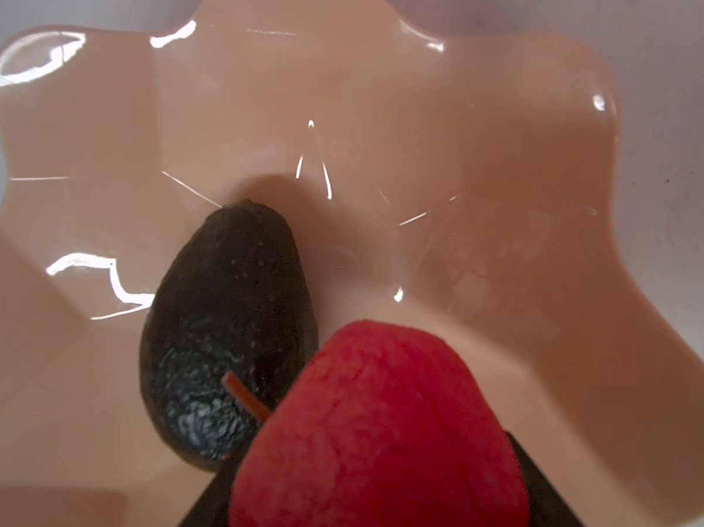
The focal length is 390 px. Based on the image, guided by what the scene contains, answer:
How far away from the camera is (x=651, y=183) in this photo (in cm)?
15.1

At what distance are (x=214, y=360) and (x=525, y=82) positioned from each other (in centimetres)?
12.2

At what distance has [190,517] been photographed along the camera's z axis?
74 mm

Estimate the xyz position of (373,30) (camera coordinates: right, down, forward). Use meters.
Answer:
(0.007, -0.071, 0.122)

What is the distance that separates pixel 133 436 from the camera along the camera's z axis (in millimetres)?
178

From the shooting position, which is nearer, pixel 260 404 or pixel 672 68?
pixel 260 404

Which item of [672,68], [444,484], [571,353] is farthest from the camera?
[672,68]

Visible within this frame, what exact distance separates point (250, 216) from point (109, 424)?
0.103m

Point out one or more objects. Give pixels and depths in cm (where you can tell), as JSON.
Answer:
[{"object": "red apple", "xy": [379, 428]}, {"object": "avocado", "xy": [228, 344], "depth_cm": 12.8}]

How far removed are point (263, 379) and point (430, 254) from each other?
2.97 inches

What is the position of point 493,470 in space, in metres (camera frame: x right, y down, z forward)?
(0.024, 0.033, 0.068)

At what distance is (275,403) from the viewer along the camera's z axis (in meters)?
0.130

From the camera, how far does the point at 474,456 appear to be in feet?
0.222

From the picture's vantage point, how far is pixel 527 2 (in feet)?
0.520

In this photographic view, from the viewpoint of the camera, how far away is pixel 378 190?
15.7 cm

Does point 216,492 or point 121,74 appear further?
point 121,74

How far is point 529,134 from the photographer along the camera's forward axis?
0.374ft

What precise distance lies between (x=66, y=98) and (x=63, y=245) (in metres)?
0.054
